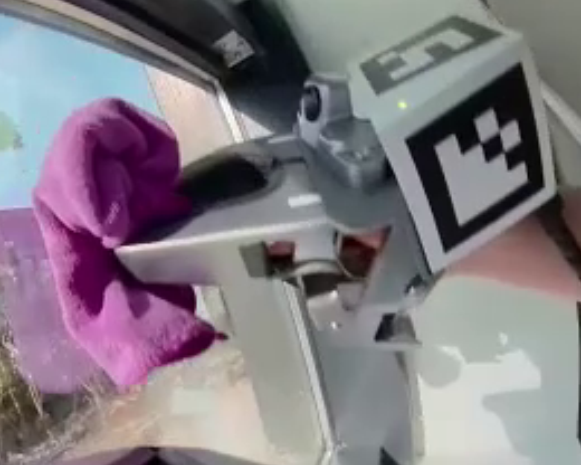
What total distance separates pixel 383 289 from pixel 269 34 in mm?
432

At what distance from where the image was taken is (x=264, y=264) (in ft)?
0.491

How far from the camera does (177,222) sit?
15.2cm

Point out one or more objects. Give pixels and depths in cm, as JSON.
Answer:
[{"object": "cloth", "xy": [106, 244], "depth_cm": 13.6}]

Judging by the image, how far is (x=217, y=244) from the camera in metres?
0.144

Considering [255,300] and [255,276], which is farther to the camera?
[255,300]

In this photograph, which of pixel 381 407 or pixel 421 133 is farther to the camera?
pixel 381 407

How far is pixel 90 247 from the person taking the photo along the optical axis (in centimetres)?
13.3

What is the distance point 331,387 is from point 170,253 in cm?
40.6

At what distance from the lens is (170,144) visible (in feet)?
0.498

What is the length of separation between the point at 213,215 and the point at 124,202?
0.041 m

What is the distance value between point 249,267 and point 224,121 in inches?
14.89

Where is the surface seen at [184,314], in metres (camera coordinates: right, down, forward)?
(-0.048, 0.038, 0.150)

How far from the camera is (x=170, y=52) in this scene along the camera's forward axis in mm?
367

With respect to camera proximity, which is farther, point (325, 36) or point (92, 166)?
point (325, 36)

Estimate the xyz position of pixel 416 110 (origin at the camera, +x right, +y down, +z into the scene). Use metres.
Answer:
(0.041, -0.039, 0.113)

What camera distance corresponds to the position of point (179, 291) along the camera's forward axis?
0.158m

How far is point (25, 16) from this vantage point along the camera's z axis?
20.0 cm
